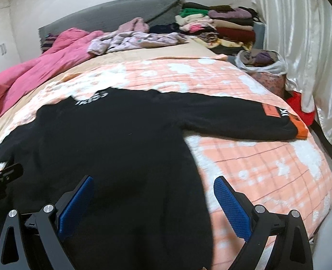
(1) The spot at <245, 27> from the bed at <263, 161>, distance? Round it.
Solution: 180 centimetres
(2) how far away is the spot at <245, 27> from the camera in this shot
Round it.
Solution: 119 centimetres
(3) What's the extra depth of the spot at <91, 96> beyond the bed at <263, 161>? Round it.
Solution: 15 centimetres
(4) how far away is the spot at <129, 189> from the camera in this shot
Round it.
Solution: 17 centimetres
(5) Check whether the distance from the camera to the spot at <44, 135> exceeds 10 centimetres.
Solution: yes
